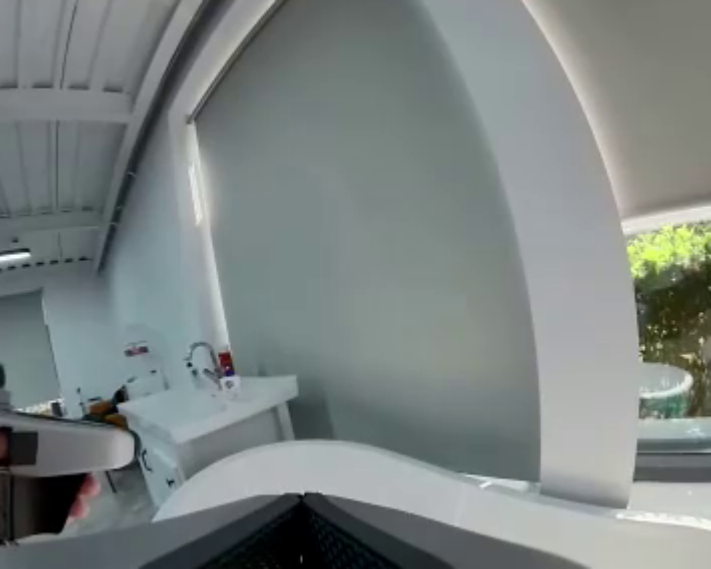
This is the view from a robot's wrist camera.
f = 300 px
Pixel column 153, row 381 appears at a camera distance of 2.03m.
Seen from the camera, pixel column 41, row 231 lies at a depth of 2.36m.
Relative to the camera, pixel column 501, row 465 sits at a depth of 0.74m.
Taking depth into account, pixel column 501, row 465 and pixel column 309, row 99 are 1.44m apart.
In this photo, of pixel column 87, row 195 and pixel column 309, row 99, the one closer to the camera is pixel column 309, row 99.
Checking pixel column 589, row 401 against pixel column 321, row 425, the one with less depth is pixel column 589, row 401.
